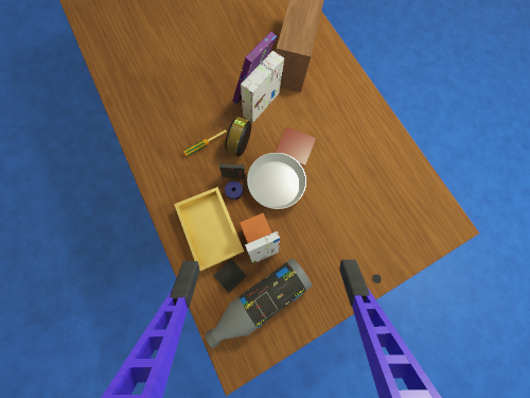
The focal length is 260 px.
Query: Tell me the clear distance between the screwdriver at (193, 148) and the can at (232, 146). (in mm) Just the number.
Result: 21
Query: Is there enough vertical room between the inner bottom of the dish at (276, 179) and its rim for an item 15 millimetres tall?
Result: Yes.
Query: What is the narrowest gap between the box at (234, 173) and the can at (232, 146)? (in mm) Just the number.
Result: 32
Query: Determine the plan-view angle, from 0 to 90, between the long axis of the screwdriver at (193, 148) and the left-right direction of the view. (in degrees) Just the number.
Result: 34
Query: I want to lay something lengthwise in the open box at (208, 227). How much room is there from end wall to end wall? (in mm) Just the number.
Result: 136
